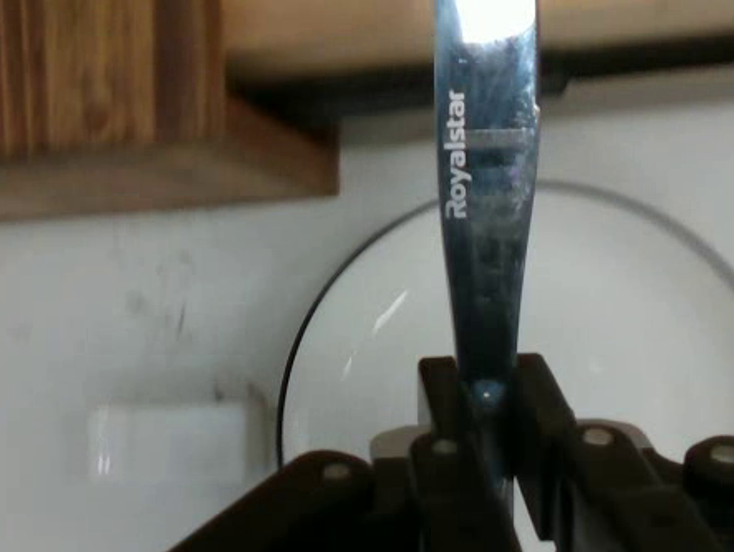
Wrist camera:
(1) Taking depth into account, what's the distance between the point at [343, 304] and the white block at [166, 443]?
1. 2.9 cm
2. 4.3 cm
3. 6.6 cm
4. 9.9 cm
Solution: 4.
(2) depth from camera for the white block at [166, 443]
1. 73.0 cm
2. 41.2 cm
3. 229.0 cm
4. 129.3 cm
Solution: 2.
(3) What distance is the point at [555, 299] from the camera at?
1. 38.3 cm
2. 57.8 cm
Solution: 1.
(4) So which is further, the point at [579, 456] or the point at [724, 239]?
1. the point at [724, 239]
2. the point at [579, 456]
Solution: 1.
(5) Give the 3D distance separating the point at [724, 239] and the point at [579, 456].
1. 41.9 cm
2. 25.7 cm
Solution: 2.
